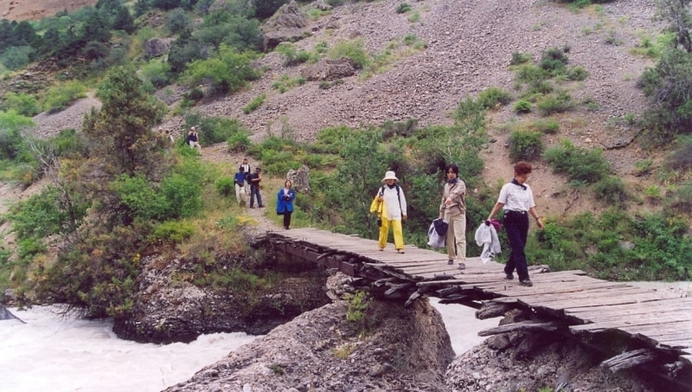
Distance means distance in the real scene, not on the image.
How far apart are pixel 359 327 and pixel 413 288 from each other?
2201 millimetres

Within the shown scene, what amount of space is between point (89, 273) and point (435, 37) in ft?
87.0

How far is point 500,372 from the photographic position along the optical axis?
302 inches

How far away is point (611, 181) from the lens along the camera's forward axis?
66.6ft

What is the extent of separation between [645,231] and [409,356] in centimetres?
1191

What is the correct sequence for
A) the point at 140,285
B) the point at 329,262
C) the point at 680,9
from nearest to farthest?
the point at 329,262
the point at 140,285
the point at 680,9

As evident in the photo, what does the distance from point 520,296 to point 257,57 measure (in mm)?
33754

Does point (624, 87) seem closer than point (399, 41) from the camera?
Yes

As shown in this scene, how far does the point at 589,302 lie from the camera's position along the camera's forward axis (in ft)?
22.3

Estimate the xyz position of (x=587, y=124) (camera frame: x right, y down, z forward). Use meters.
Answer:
(9.67, -2.87, 23.83)

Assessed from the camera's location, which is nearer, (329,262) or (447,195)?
(447,195)

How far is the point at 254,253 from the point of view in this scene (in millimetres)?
15570

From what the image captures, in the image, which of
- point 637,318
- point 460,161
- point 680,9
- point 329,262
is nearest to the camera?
point 637,318

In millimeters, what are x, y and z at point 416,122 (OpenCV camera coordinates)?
(3072, -3204, 25953)

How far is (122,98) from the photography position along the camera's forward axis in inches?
720

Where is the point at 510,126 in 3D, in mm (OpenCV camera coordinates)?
(6788, -2851, 24531)

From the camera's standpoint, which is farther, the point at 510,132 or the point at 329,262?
the point at 510,132

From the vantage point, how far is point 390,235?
17953 millimetres

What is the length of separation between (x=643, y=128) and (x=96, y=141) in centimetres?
1938

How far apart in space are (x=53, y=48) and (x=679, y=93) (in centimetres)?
4516

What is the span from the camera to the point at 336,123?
2745 cm

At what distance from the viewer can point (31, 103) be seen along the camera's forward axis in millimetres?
39969

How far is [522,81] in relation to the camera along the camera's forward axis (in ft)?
92.3
